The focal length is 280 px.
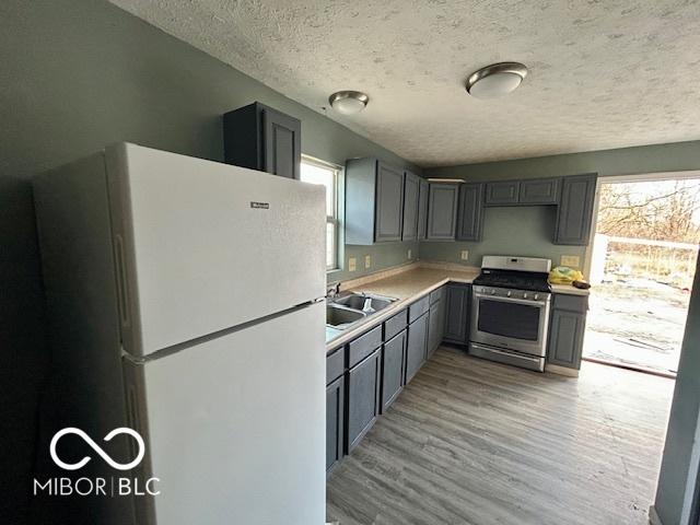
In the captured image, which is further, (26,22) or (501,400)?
(501,400)

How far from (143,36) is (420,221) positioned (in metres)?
2.77

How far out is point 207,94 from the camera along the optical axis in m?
1.48

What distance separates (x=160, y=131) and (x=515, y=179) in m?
3.42

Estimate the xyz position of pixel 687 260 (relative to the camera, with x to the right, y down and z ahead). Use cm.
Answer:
(376, -2, 314)

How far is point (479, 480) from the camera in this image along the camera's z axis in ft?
5.47

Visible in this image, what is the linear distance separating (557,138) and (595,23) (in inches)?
70.2

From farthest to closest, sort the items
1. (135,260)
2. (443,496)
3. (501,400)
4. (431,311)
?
(431,311)
(501,400)
(443,496)
(135,260)

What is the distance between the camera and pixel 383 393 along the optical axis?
6.99ft

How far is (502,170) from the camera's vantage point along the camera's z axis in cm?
358

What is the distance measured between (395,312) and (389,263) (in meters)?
1.42

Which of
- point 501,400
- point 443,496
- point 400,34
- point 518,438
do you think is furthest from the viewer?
point 501,400

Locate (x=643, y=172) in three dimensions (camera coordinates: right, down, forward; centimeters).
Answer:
(299, -92, 286)

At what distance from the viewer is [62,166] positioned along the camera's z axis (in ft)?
2.58

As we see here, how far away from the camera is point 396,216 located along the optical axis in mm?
2807

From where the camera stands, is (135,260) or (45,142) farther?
(45,142)

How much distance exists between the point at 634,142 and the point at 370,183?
269 centimetres

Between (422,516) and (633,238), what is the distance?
3.88 meters

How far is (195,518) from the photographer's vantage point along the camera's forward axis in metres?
0.75

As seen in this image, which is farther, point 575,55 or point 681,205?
point 681,205

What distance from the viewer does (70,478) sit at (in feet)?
3.20

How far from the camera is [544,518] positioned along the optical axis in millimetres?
1449

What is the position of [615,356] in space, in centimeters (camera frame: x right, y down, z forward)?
(302, 107, 321)
